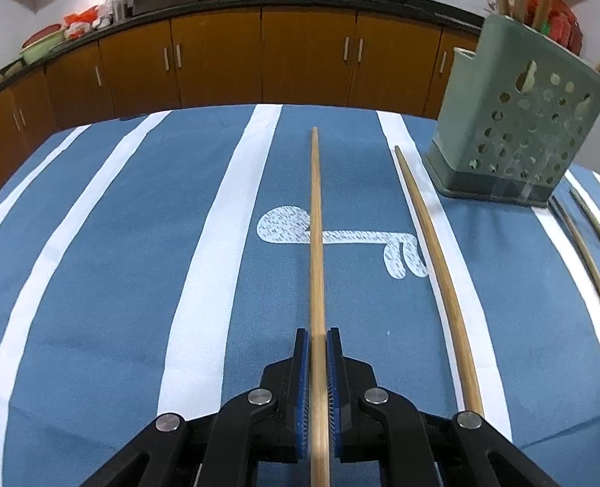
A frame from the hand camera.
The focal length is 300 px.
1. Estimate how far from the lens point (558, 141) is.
Point (558, 141) has a depth from the camera of 15.8 cm.
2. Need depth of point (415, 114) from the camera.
In this image, the depth of point (415, 114) is roughly 125.5 cm.
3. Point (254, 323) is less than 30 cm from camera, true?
yes
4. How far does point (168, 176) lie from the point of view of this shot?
From the viewpoint of this photo, point (168, 176) is 21.2 cm away.
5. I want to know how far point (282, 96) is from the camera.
Point (282, 96) lies at roughly 120.9 cm from the camera.
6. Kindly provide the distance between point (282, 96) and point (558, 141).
The 3D distance between point (282, 96) and point (558, 141) comes to 122.4 cm.
